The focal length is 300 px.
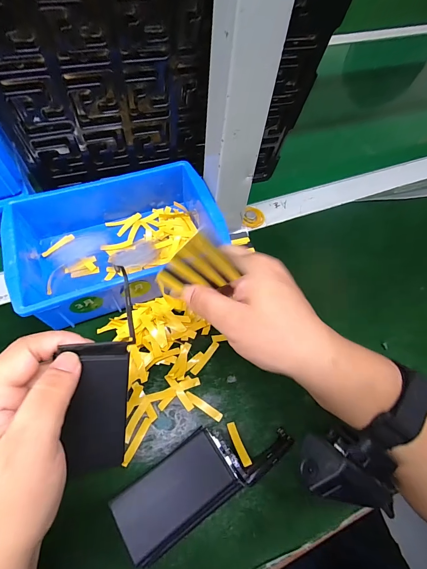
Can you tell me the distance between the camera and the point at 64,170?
31.9cm

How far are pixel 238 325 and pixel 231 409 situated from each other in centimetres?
12.6

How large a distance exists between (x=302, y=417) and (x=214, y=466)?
0.295 feet

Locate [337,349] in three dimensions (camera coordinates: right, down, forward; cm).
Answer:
(7.7, 4.0, 18.4)

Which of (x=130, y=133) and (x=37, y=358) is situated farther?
(x=130, y=133)

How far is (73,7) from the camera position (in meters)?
0.20

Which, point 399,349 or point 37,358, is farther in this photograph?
point 399,349

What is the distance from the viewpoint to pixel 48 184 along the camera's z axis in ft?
1.04

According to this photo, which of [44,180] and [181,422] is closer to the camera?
[181,422]

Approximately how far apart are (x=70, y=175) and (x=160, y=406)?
0.26m

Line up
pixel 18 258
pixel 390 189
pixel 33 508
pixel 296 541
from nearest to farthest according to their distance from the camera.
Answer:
pixel 33 508, pixel 296 541, pixel 18 258, pixel 390 189

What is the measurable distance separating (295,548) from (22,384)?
228 mm

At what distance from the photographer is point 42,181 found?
312 mm

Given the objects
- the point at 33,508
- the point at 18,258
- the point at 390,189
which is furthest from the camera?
the point at 390,189

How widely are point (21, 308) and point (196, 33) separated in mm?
261

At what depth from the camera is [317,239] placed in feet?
1.28

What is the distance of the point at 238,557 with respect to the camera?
0.22 meters

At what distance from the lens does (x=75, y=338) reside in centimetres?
18.2

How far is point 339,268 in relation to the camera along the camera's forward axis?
1.193 ft

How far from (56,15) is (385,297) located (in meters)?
0.38

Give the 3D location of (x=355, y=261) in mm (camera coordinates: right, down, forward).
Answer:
(173, -28, 361)

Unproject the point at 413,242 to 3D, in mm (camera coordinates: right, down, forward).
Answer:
(255, -53, 376)

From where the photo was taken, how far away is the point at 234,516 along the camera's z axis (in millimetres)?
230
